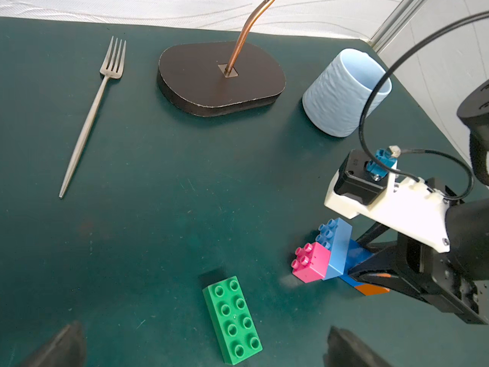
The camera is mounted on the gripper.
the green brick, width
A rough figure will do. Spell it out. Thirty-three millimetres
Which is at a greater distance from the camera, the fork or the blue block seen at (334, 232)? The fork
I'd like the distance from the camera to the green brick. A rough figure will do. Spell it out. Two hundred twenty-eight millimetres
